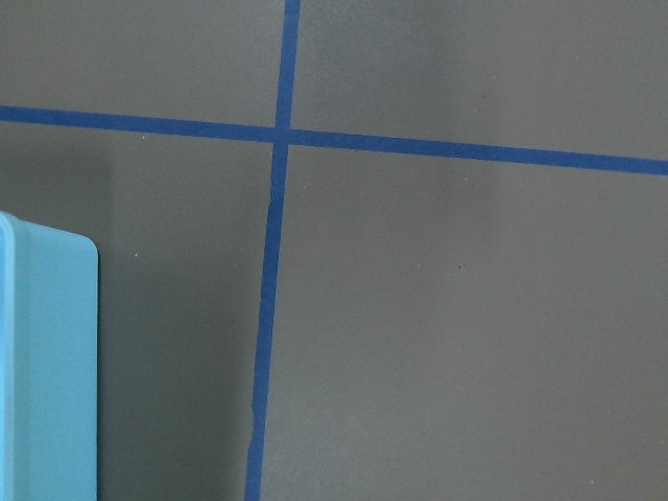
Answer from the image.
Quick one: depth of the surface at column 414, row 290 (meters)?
0.327 m

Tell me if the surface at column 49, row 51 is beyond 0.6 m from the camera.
no

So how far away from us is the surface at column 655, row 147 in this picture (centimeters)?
33.4 cm

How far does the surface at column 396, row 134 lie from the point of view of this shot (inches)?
12.9 in

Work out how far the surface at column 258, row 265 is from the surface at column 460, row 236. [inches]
5.4 in

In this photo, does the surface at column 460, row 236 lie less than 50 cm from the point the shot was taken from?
yes

